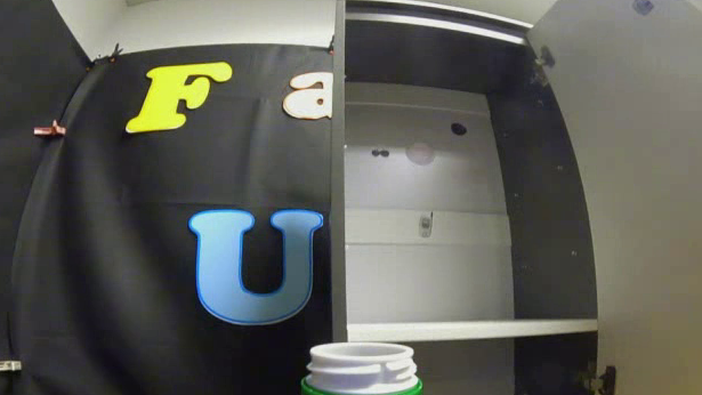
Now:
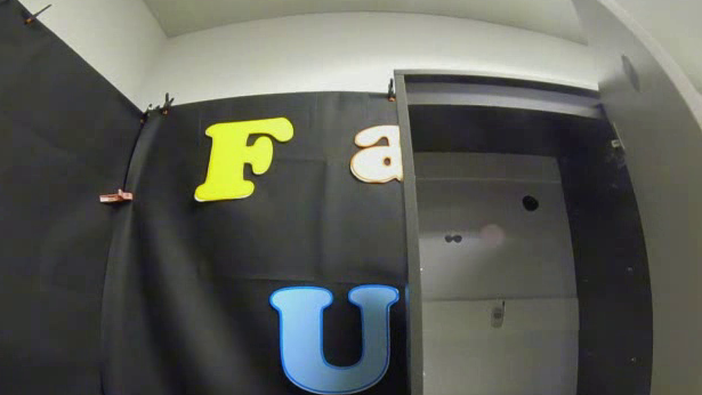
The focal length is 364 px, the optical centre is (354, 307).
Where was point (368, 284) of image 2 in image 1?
[292, 209]
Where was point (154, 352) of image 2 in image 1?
[66, 285]
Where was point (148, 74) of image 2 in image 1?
[104, 32]
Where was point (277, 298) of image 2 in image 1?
[197, 221]
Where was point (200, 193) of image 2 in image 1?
[132, 125]
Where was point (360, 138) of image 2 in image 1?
[295, 81]
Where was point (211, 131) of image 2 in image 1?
[152, 73]
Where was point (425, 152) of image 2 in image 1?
[357, 82]
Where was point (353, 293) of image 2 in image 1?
[276, 218]
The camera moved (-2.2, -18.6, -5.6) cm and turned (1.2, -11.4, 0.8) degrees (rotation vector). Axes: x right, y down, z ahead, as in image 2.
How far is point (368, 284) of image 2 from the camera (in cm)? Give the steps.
Same point in image 1: (292, 209)
Lens distortion: too large to triangulate
Estimated depth ≈ 92.6 cm
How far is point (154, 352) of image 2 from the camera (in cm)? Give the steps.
Same point in image 1: (66, 285)
Lens distortion: too large to triangulate
Estimated depth ≈ 93.6 cm
